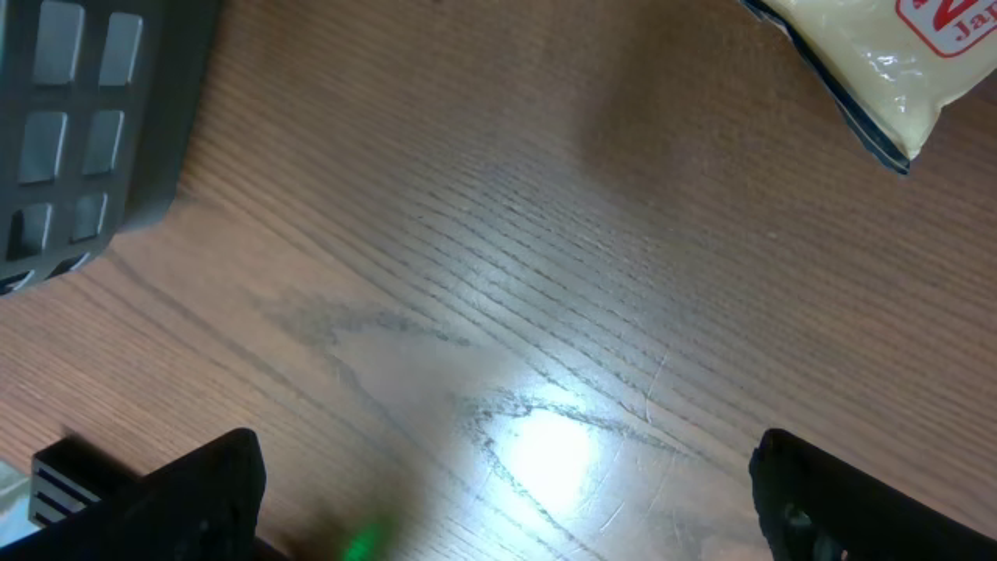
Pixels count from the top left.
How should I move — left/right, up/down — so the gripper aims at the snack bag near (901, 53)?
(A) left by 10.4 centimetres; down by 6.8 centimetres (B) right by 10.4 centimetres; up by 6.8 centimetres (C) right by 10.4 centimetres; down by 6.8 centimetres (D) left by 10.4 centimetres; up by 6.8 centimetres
B
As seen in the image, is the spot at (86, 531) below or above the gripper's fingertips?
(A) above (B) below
B
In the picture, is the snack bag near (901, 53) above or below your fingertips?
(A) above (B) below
A
